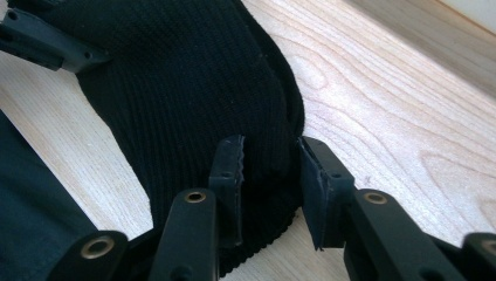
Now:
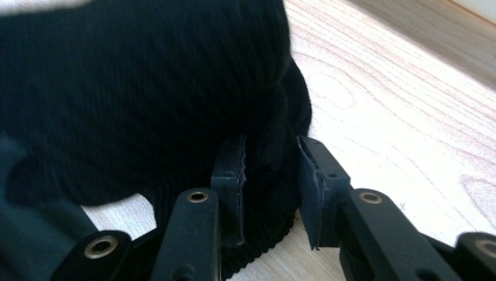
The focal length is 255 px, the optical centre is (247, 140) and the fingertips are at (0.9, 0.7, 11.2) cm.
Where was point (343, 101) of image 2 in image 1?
[316, 82]
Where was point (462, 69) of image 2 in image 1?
[425, 53]
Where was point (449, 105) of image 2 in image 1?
[413, 87]
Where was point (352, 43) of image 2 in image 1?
[326, 27]
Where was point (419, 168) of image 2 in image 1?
[384, 144]
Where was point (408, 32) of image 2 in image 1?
[378, 16]
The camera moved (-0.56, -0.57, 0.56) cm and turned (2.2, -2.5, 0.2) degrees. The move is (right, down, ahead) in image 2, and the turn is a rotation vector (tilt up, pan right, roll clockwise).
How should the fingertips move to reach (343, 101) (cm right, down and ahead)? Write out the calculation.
In image 1: (316, 82)
Lens distortion: small
With the camera's turn undone = (316, 82) rotated by (-2.2, 2.5, -0.2) degrees = (327, 91)
Shift in x = 327 - 343 = -16 px
Pixels from centre = 327 - 247 = 80 px
Depth = (focal length * move right - pixels from centre * move ahead) / shift = (255 * (-0.56) - 80 * 0.56) / (-16) = (-142.8 - 44.8) / (-16) = -187.6 / (-16) = 11.7 cm
Right of the camera = (x - centre x) * depth / focal length = (343 - 247) * 11.7 / 255 = 4.4 cm
Down from the camera = (y - centre y) * depth / focal length = (101 - 140) * 11.7 / 255 = -1.8 cm
From the fingertips = (right, down, depth) - fingertips = (4.4, -1.8, 11.7) - (0.9, 0.7, 11.2) = (3.5, -2.5, 0.5) cm
Between the fingers? no
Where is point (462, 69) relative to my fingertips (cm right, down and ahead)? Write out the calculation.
In image 1: (425, 53)
Lens distortion: small
With the camera's turn undone = (425, 53) rotated by (-2.2, 2.5, -0.2) degrees = (439, 61)
Shift in x = 439 - 462 = -23 px
Pixels from centre = 439 - 247 = 192 px
Depth = (focal length * move right - pixels from centre * move ahead) / shift = (255 * (-0.56) - 192 * 0.56) / (-23) = (-142.8 - 107.52) / (-23) = -250.32 / (-23) = 10.9 cm
Right of the camera = (x - centre x) * depth / focal length = (462 - 247) * 10.9 / 255 = 9.2 cm
Down from the camera = (y - centre y) * depth / focal length = (69 - 140) * 10.9 / 255 = -3.0 cm
From the fingertips = (right, down, depth) - fingertips = (9.2, -3.0, 10.9) - (0.9, 0.7, 11.2) = (8.3, -3.7, -0.3) cm
Between the fingers? no
